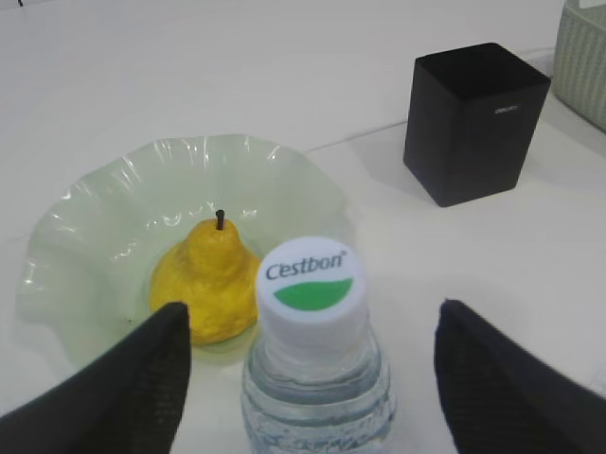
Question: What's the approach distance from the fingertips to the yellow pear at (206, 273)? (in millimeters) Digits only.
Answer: 135

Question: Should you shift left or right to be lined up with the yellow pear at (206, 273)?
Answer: left

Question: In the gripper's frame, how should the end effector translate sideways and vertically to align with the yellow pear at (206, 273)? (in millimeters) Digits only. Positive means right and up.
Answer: [-59, -56]

